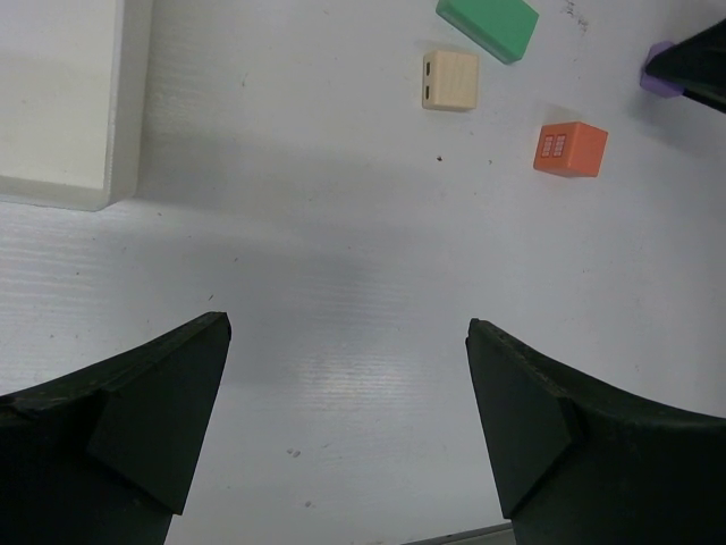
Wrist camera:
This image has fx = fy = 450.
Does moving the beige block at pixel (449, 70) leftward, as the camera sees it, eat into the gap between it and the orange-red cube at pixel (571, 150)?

no

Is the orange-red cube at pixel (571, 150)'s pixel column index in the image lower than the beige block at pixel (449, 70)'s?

no

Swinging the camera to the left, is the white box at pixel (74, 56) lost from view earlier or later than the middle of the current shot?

later

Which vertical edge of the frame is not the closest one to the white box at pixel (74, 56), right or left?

right

